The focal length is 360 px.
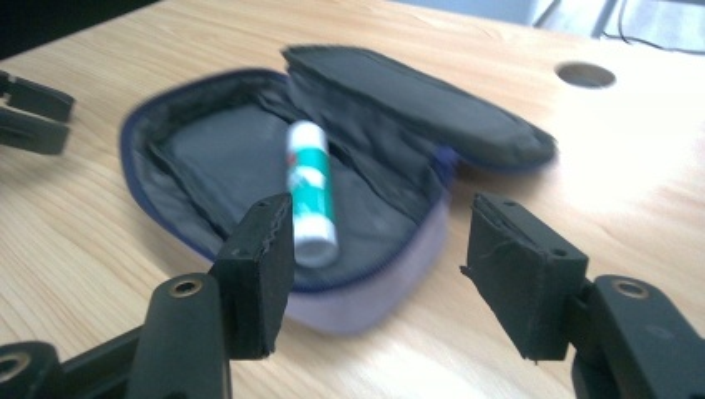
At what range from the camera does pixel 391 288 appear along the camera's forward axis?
18.3 centimetres

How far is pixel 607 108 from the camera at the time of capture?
0.958ft

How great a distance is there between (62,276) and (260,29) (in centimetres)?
34.4

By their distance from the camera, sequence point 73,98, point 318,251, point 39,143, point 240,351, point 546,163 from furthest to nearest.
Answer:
point 73,98, point 39,143, point 546,163, point 318,251, point 240,351

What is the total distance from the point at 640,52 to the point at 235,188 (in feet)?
1.32

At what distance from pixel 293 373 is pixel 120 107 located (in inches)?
11.71

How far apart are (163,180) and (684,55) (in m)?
0.47

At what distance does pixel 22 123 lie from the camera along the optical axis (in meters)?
0.24

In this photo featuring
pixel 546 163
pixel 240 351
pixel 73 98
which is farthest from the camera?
pixel 73 98

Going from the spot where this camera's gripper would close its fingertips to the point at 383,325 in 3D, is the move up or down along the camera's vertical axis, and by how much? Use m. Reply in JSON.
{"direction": "down", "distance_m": 0.055}

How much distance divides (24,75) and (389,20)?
0.41 m

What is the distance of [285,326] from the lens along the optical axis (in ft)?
0.59

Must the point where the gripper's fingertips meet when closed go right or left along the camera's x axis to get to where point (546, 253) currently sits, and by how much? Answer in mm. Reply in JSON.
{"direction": "right", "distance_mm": 28}

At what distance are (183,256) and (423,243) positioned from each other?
5.53 inches

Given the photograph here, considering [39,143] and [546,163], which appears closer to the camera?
[546,163]

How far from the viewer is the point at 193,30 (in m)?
0.44

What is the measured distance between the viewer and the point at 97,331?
18.2cm

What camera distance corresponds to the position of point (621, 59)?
13.64 inches

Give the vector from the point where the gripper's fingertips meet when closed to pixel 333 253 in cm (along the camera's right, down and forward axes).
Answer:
(-1.8, 2.2, 7.6)

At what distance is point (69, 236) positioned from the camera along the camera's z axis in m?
0.23

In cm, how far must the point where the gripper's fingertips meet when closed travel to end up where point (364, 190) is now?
12.0

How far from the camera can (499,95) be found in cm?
31.2

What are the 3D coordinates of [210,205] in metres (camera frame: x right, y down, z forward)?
(-0.087, 0.004, 0.222)

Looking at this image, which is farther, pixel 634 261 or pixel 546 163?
pixel 546 163

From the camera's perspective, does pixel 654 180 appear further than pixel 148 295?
Yes

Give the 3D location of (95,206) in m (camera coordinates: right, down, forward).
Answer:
(-0.173, 0.005, 0.243)

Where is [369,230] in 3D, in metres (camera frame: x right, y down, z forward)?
(0.010, 0.018, 0.209)
